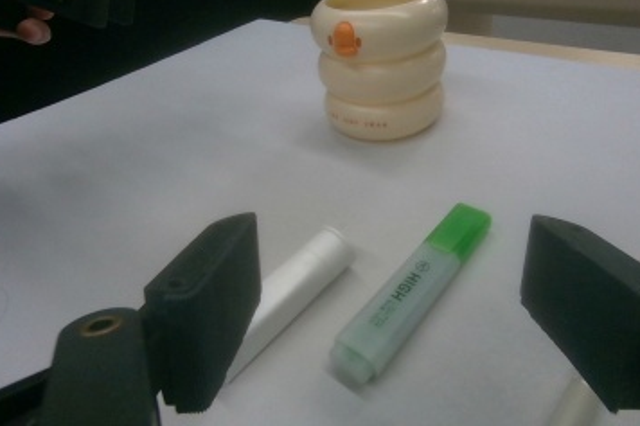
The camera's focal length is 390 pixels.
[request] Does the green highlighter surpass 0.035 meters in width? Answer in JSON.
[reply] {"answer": false}
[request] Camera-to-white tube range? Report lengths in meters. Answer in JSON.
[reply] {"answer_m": 0.192}
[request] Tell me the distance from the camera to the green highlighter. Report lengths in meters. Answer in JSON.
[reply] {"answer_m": 0.191}
